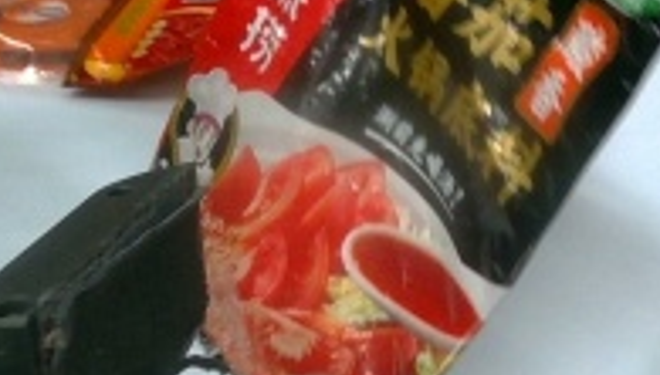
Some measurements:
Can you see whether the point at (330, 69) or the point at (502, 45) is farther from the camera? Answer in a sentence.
The point at (330, 69) lies farther out.
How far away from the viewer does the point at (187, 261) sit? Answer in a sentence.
The camera is 9.0 centimetres from the point at (187, 261).
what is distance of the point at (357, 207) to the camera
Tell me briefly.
22.8 centimetres, roughly.
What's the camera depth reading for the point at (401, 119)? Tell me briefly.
About 21.7 centimetres from the camera.
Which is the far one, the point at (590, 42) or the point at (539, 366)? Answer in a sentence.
The point at (539, 366) is deeper.
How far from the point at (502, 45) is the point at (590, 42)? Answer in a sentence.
I get 2.4 centimetres.
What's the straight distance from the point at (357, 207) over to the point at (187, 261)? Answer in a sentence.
I'd say 14.1 centimetres.
